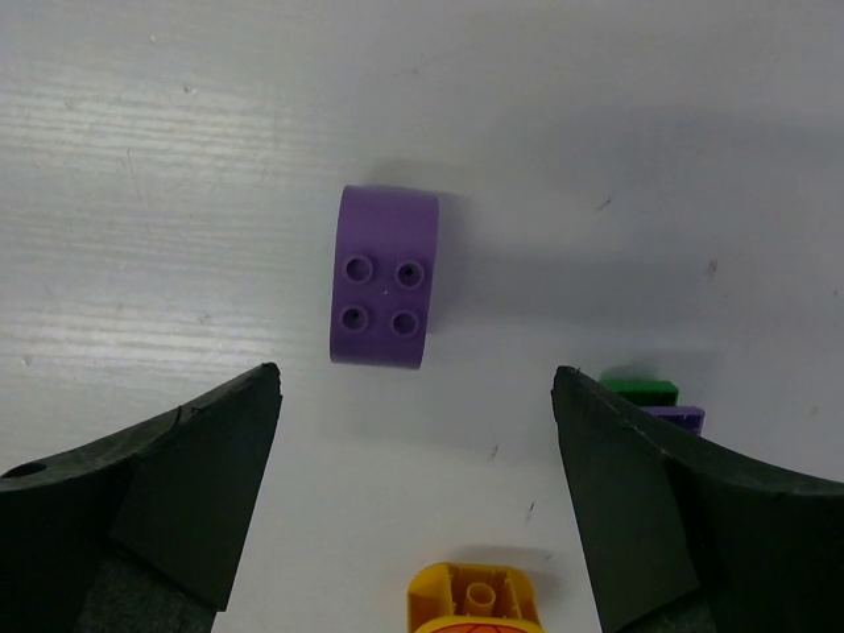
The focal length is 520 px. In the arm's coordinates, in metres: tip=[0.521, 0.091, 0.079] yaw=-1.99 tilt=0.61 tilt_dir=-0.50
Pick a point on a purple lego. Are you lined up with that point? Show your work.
Purple lego: at (385, 253)
Going straight down, the gripper lands at: (413, 348)
Error right in the image ≈ -0.009 m
Error up in the image ≈ 0.032 m
Image right, in the arm's axes = (cos(yaw), sin(yaw)) = (cos(-1.99), sin(-1.99)) = (-0.407, -0.913)
Image up, in the arm's axes = (-sin(yaw), cos(yaw)) = (0.913, -0.407)
Move = error right × image right + error up × image up = -0.009 × (-0.407, -0.913) + 0.032 × (0.913, -0.407) = (0.033, -0.005) m
Target = tip + move = (0.521, 0.091) + (0.033, -0.005) = (0.554, 0.086) m
Distance to move = √(0.033² + (-0.005)²) = 0.033 m
Lined up (within 0.02 m)? 0.033 ≥ 0.02, so no
